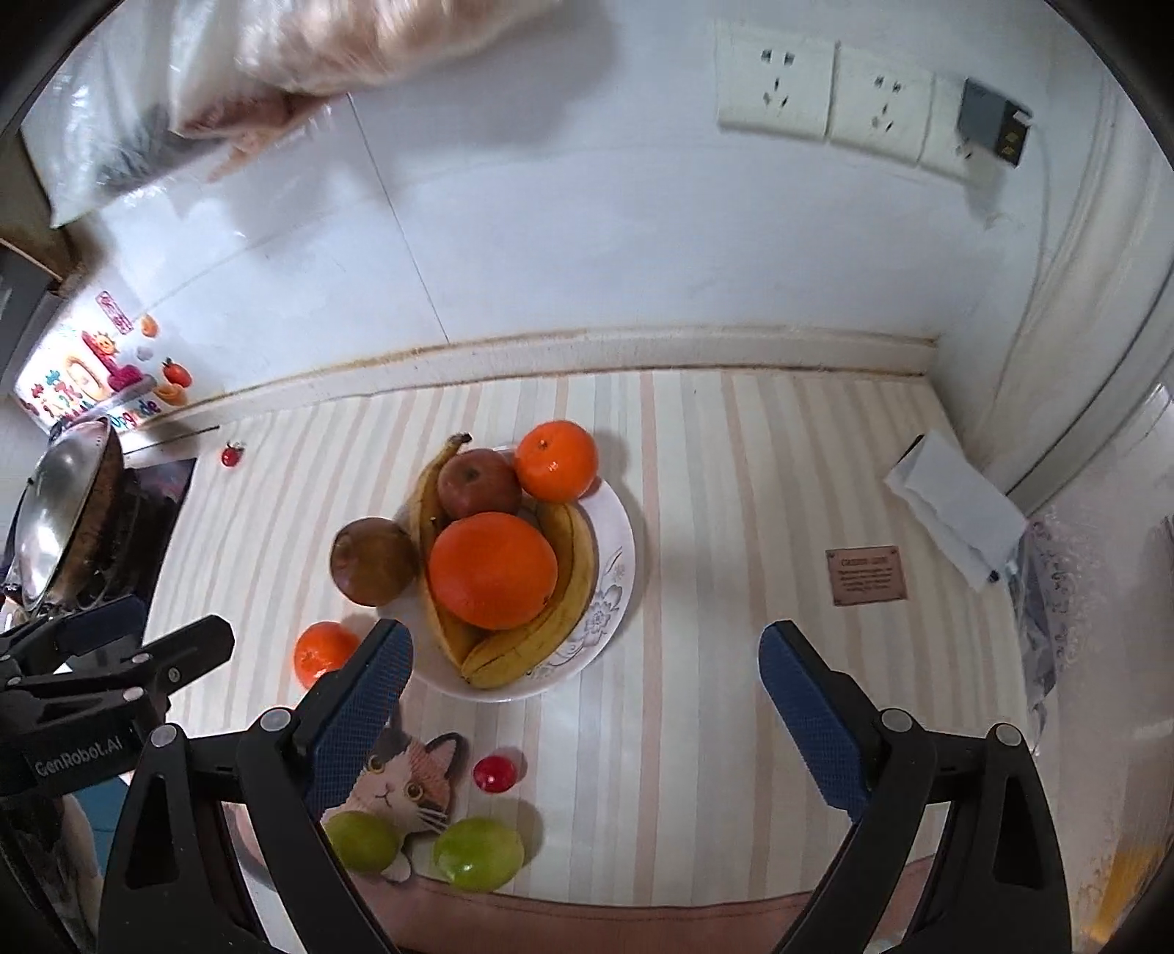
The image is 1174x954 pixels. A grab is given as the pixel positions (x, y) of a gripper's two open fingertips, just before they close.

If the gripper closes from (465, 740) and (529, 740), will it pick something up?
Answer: No

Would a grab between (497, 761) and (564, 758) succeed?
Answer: No

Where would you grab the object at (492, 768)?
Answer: [[489, 742], [508, 805]]

